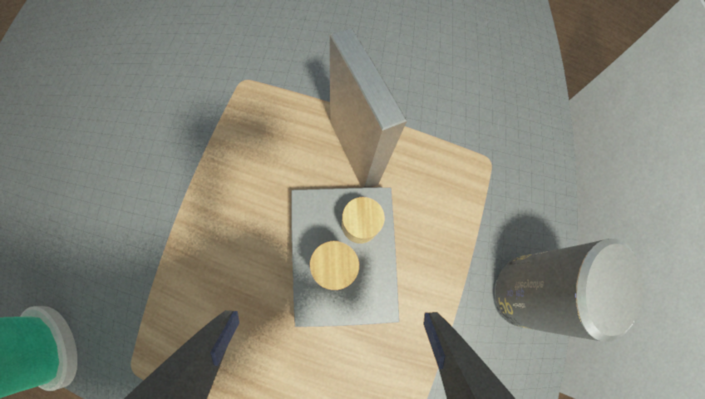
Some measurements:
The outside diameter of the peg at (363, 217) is 2.8 centimeters.
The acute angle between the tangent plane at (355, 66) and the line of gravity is 89 deg.
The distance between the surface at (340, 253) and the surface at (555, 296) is 14.0 centimeters.
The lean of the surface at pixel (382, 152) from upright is 0 deg.
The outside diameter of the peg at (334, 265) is 2.8 centimeters.
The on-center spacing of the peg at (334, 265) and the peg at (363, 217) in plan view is 3.8 centimeters.
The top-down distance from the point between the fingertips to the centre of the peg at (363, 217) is 6.3 centimeters.
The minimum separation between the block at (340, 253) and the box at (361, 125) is 0.5 centimeters.
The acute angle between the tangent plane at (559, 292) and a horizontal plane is 90 deg.
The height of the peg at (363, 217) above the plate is 3.2 centimeters.
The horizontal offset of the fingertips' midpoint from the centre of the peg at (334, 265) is 2.6 centimeters.
